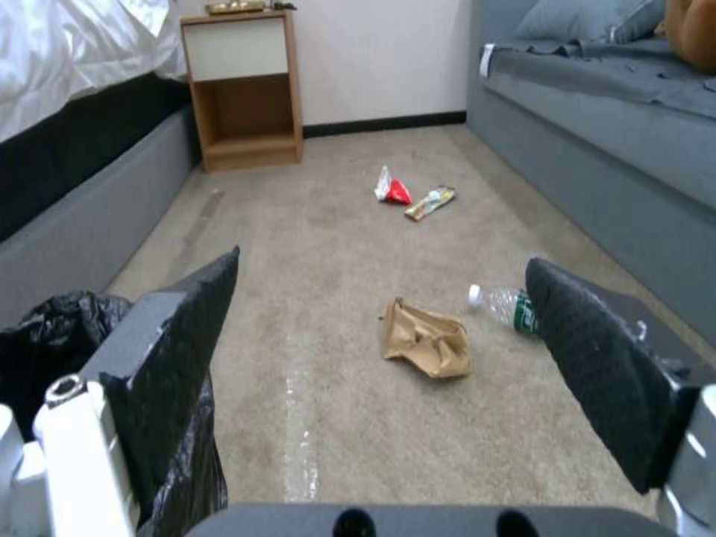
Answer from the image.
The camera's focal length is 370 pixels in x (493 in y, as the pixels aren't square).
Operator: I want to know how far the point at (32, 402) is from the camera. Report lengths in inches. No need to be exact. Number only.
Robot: 12
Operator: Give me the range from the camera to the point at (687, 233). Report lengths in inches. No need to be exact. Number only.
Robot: 26
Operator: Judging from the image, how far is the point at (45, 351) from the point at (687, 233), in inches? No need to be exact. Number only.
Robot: 37
